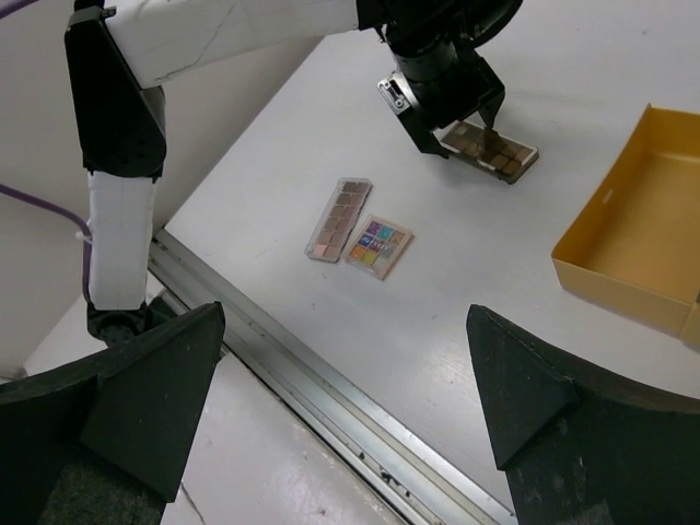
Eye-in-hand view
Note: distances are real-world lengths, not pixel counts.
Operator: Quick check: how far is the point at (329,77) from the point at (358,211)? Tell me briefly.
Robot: ~34.6 centimeters
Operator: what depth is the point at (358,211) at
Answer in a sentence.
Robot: It's 58.6 centimeters away.
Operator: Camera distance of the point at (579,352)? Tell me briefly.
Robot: Around 38.2 centimeters.
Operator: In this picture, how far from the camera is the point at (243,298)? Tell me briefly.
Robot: 60.7 centimeters.
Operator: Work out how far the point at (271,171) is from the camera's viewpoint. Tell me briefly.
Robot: Depth: 72.6 centimeters.
